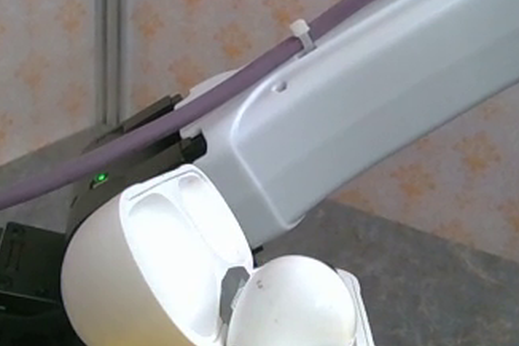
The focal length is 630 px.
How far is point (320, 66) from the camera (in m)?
0.231
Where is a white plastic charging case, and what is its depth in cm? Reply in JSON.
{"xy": [118, 276], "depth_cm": 8.2}
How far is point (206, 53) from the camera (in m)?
0.889
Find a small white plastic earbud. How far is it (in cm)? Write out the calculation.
Location: (292, 332)
Edge pixels: (230, 324), (355, 324)
Apparent span = 355 - 230 = 125 px
Actual span ~ 1.6 cm
Distance from the camera = focal length * actual span / apparent span = 630 * 1.6 / 125 = 8.1 cm
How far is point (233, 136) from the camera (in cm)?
22.6
